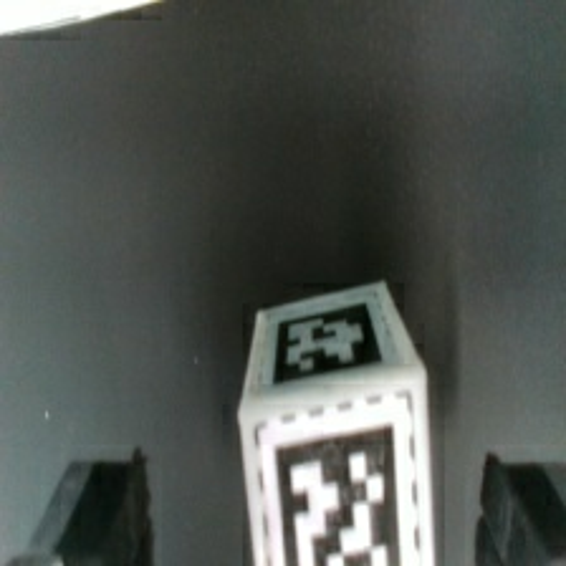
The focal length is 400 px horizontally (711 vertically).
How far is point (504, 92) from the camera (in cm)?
8.8
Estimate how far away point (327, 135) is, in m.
0.089
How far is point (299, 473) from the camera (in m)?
0.068
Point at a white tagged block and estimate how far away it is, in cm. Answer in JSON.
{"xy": [334, 410], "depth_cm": 6.6}
